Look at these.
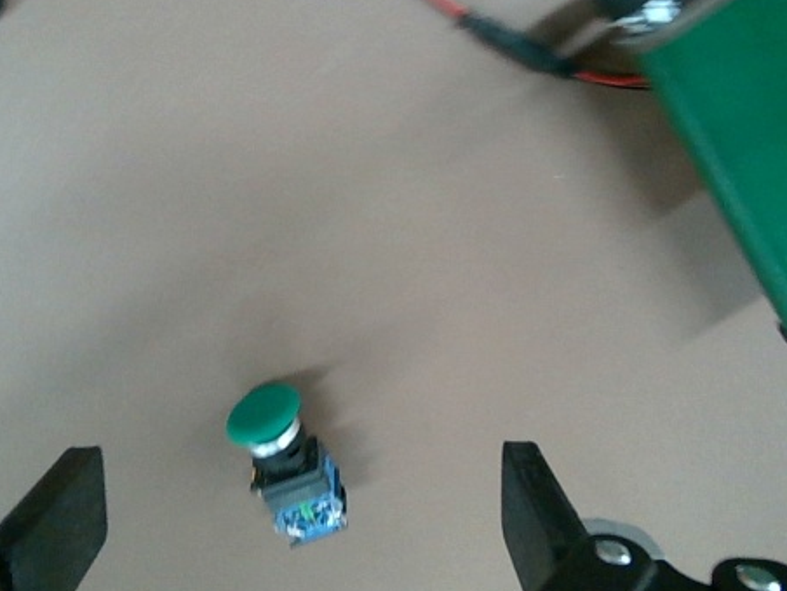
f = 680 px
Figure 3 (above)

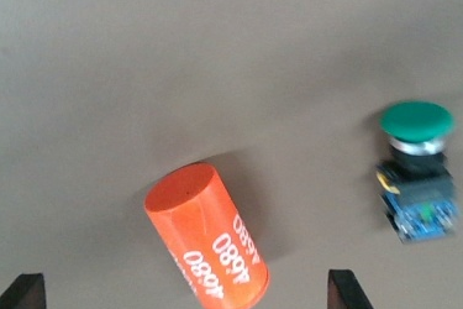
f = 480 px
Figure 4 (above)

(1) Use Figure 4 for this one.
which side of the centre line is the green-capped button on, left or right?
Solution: right
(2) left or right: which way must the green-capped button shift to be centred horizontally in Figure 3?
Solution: right
